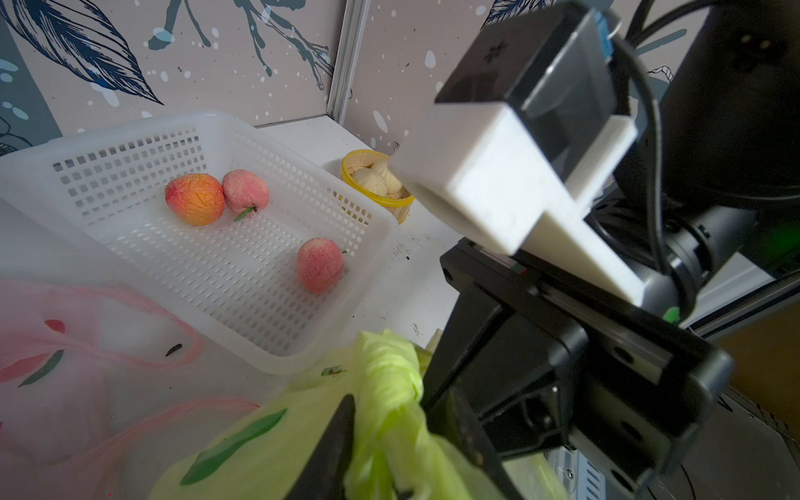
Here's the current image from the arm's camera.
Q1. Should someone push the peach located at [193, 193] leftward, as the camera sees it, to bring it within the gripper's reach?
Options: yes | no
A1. no

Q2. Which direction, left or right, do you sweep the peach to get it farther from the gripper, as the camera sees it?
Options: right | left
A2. left

